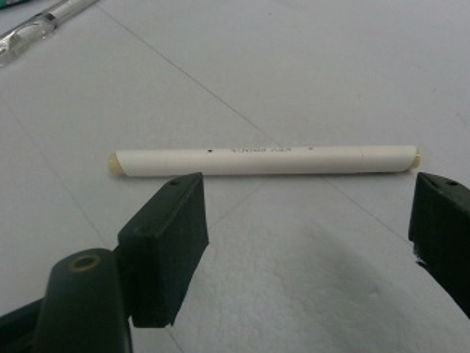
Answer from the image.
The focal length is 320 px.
- the white marker at (263,159) width, estimated: 12 mm
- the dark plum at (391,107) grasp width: No dark plum visible
